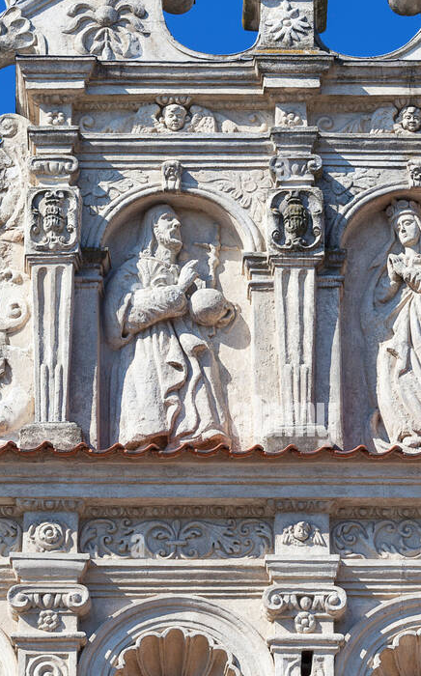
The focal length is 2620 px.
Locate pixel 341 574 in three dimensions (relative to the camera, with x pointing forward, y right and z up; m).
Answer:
(16.83, 0.84, -1.52)

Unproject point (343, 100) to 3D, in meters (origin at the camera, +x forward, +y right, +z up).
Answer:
(18.82, 0.95, 1.69)

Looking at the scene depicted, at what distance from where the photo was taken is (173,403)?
1776cm

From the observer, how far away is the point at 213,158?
61.1 ft

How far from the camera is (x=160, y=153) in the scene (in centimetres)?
1865

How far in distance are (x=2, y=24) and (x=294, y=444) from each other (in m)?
4.01

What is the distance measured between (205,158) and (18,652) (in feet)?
13.2

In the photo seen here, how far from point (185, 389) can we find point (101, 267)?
109cm

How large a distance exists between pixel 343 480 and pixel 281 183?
8.22 ft

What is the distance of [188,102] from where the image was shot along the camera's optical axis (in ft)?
61.9

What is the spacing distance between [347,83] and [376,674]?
14.7 feet

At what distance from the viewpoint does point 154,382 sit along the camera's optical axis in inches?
703

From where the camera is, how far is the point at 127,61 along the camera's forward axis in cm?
1891

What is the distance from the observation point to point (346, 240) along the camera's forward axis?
18395 millimetres

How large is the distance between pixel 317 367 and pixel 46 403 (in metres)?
1.85

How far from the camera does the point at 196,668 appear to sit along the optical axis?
1697 cm

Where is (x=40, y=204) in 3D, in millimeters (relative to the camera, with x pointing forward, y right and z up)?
(18279, -1182, 926)

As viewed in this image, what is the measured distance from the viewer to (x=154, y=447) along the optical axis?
17049 millimetres
